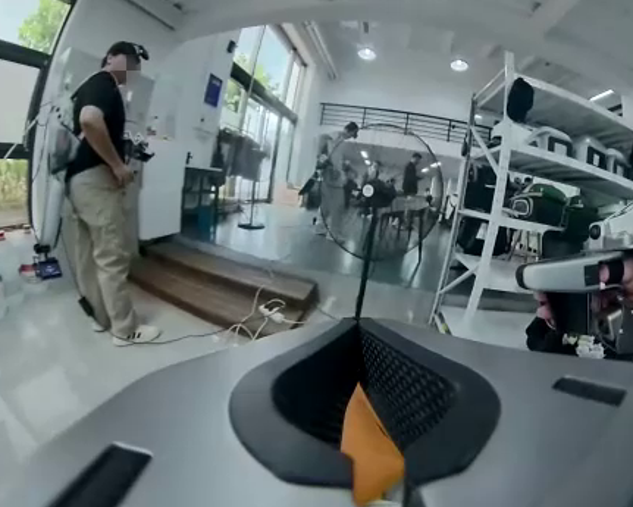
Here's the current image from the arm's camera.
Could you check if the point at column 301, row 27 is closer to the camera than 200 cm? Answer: no
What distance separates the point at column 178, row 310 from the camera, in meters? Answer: roughly 1.636 m
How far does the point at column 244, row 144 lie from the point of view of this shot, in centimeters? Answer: roughly 334.9 cm
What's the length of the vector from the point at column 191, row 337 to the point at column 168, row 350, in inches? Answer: roughly 7.1 in
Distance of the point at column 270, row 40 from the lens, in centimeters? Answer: roughly 364.0 cm
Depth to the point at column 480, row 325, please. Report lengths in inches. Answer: roughly 55.6 in
